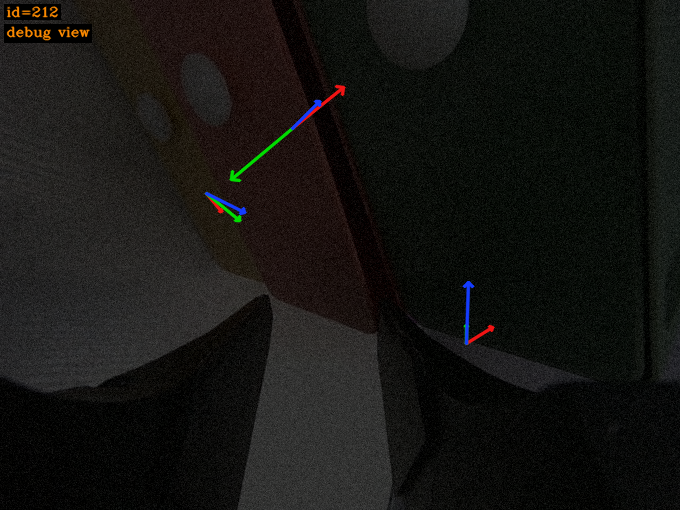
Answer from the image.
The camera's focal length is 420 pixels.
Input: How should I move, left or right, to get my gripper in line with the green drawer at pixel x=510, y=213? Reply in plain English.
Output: The side of the gripper that the green drawer at pixel x=510, y=213 is on is the right.
